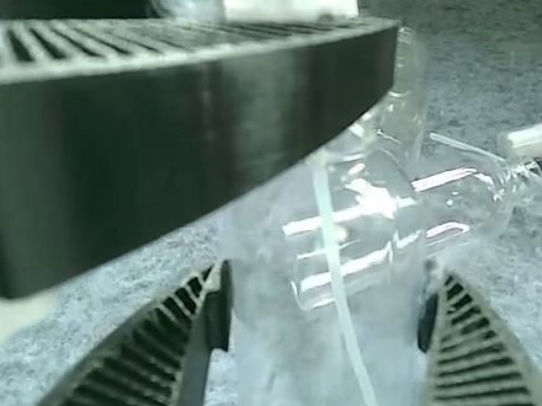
**Which object has the greater depth, the spot at (535, 140) or the spot at (384, 195)?**
The spot at (535, 140), it's more distant.

**quick q: the spot at (261, 169) under 89 mm from the cam? Reply YES or NO.**
YES

**need distance the spot at (1, 363) to the spot at (535, 140)**
roughly 255 mm

**Now determine: the spot at (1, 363) or the spot at (425, 324), which is farther from the camera?**
The spot at (1, 363) is the more distant one.

